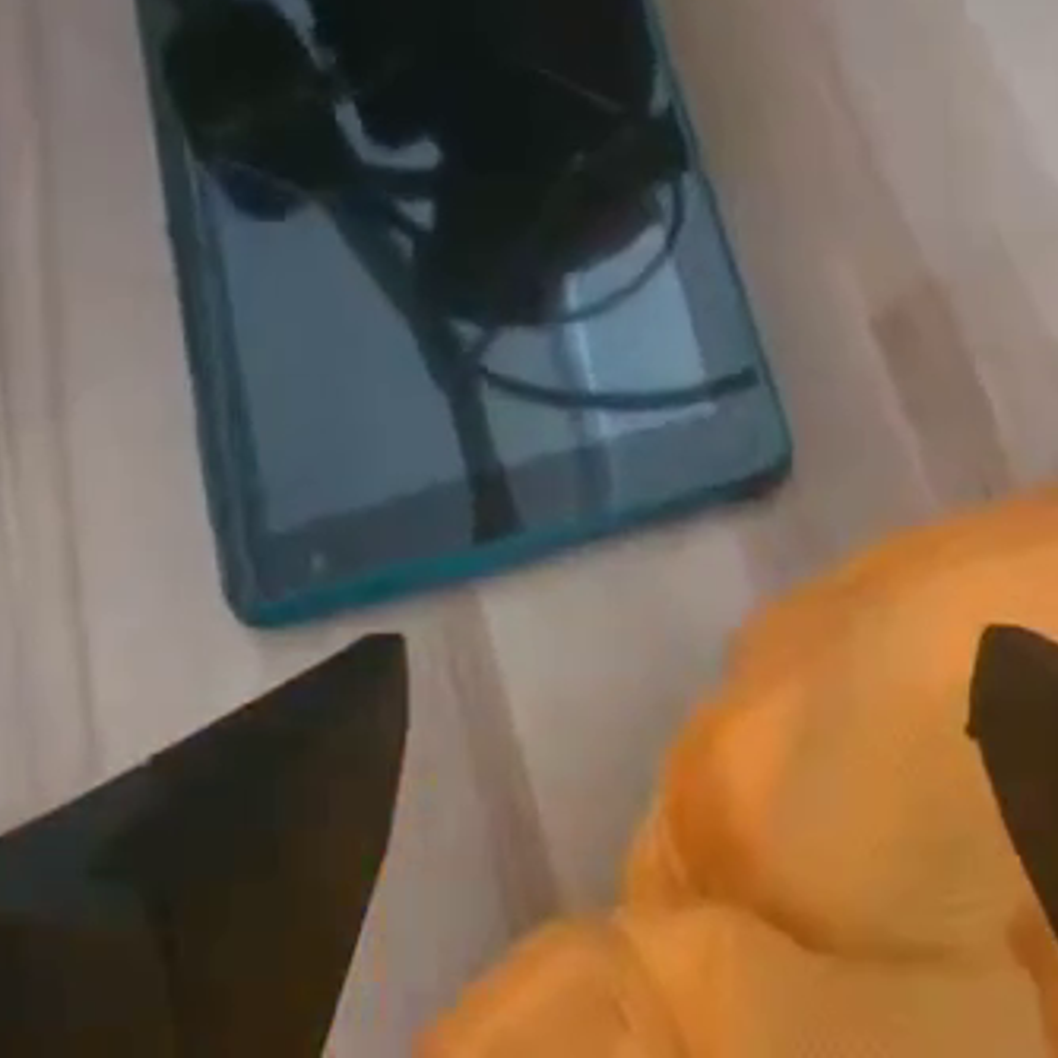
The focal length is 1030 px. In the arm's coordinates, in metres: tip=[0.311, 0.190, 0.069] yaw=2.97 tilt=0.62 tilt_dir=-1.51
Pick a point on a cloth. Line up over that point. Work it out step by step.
Cloth: pixel (869, 749)
Where the gripper would land: (725, 699)
Offset right in the picture: about 0.020 m
Offset up in the picture: about -0.009 m
Picture right, in the arm's axes = (cos(yaw), sin(yaw)) = (cos(2.97), sin(2.97)) = (-0.985, 0.171)
Picture up, in the arm's axes = (-sin(yaw), cos(yaw)) = (-0.171, -0.985)
Move = offset right * picture right + offset up * picture up = 0.020 * (-0.985, 0.171) + (-0.009) * (-0.171, -0.985) = (-0.018, 0.012) m
New position = tip + move = (0.311, 0.190) + (-0.018, 0.012) = (0.293, 0.202) m
Length of the move = sqrt((-0.018)^2 + 0.012^2) = 0.022 m
Already lined up (within 0.02 m)? 0.022 >= 0.02, so no
